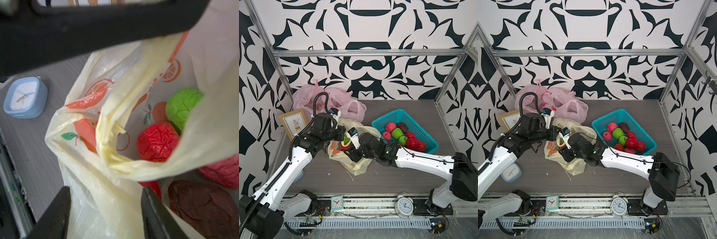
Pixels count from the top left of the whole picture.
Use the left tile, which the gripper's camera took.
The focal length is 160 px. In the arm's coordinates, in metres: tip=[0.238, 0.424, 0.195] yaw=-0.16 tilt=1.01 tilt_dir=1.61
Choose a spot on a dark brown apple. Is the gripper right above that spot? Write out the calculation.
Dark brown apple: at (205, 206)
Where the gripper would land: (145, 197)
Error right in the image ≈ 0.069 m
Error up in the image ≈ -0.009 m
Image right, in the arm's axes = (cos(yaw), sin(yaw)) = (cos(-0.16), sin(-0.16)) = (0.987, -0.159)
Image up, in the arm's axes = (-sin(yaw), cos(yaw)) = (0.159, 0.987)
Move = error right × image right + error up × image up = 0.069 × (0.987, -0.159) + (-0.009) × (0.159, 0.987) = (0.067, -0.020) m
Target = tip + move = (0.238, 0.424) + (0.067, -0.020) = (0.305, 0.404) m
Length of the move = √(0.067² + (-0.020)²) = 0.070 m
Lined up (within 0.02 m)? 0.070 ≥ 0.02, so no
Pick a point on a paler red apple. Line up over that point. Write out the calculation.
Paler red apple: at (232, 171)
Where the gripper would land: (145, 197)
Error right in the image ≈ 0.109 m
Error up in the image ≈ 0.026 m
Image right, in the arm's axes = (cos(yaw), sin(yaw)) = (cos(-0.16), sin(-0.16)) = (0.987, -0.159)
Image up, in the arm's axes = (-sin(yaw), cos(yaw)) = (0.159, 0.987)
Move = error right × image right + error up × image up = 0.109 × (0.987, -0.159) + 0.026 × (0.159, 0.987) = (0.112, 0.008) m
Target = tip + move = (0.238, 0.424) + (0.112, 0.008) = (0.350, 0.432) m
Length of the move = √(0.112² + 0.008²) = 0.112 m
Lined up before moving (within 0.02 m)? 0.112 ≥ 0.02, so no
